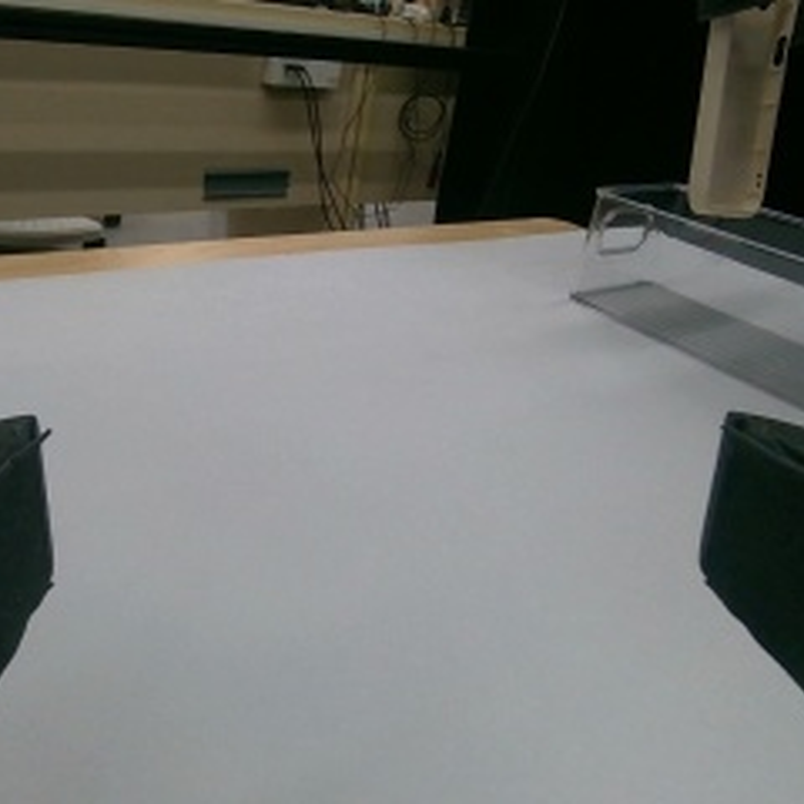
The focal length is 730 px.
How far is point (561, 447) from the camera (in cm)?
32.2
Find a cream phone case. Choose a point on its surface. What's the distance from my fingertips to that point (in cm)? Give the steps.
Where the fingertips would meet: pixel (358, 450), depth ≈ 11.4 cm
Cream phone case: pixel (752, 35), depth ≈ 40.0 cm
Forward = object depth − fingertip depth = 40.0 − 11.4 = 28.6 cm
Right of the fingertips ≈ 24.3 cm
Down from the fingertips ≈ -21.1 cm
Distance = √(forward² + right² + down²) = √(28.6² + 24.3² + (-21.1)²) = 43.1 cm
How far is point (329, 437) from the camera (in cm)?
30.9
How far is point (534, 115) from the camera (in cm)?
146.7
